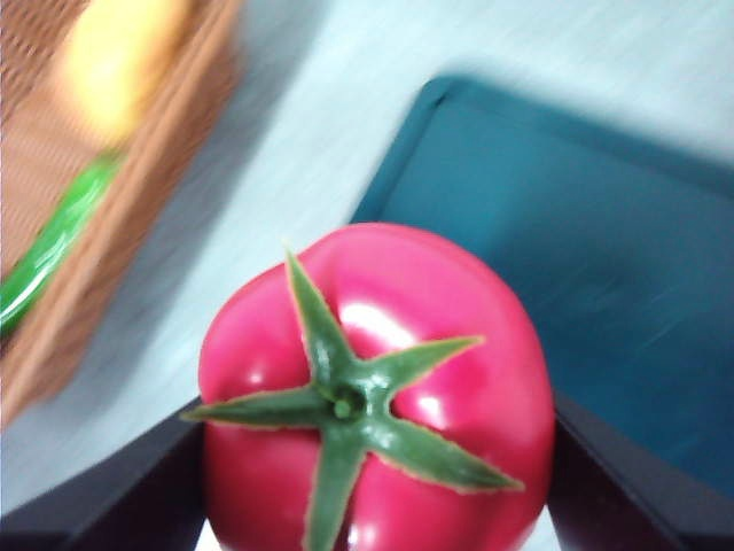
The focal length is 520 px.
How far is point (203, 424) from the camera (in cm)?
9.6
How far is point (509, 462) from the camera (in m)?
0.08
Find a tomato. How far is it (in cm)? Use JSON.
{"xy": [398, 287], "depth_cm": 8.5}
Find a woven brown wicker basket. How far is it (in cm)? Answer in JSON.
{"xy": [47, 148], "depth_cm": 32.7}
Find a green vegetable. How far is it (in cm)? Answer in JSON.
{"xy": [24, 284], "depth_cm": 27.7}
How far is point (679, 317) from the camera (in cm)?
23.4
